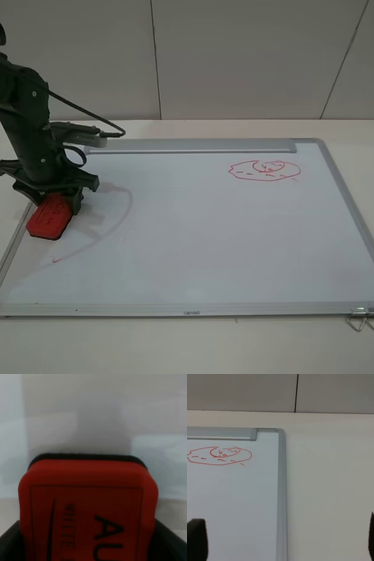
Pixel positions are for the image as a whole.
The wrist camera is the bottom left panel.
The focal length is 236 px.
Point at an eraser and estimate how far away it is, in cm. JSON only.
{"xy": [87, 507], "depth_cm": 9.2}
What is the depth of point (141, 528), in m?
0.095
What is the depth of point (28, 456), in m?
0.104
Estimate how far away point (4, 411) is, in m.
0.097
